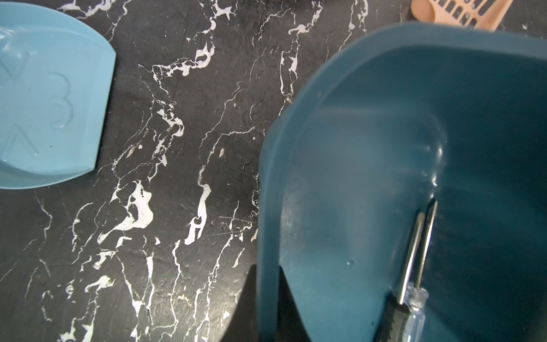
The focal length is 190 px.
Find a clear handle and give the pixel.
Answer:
[416,311]

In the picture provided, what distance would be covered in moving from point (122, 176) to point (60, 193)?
53 millimetres

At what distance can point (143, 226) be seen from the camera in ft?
0.561

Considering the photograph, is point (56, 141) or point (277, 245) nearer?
point (277, 245)

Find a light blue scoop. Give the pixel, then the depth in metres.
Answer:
(44, 104), 0.172 metres

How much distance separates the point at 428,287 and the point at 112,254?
260 millimetres

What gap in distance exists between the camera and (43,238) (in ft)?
0.534

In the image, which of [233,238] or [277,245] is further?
[233,238]

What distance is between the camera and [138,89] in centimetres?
18.4

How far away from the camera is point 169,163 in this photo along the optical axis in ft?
0.587

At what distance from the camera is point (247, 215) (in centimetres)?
18.0

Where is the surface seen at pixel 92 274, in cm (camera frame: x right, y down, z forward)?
(-15.2, 8.6, 16.3)

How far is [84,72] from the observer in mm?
178

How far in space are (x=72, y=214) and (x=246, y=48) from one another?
21.6 cm

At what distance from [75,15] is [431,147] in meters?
0.334

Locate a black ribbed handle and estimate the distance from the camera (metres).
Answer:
(390,319), 0.156 metres

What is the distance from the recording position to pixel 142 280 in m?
0.166

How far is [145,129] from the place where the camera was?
0.180 meters

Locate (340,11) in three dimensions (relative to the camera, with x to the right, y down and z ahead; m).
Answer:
(0.080, -0.164, 0.213)

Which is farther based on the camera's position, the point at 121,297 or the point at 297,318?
the point at 121,297
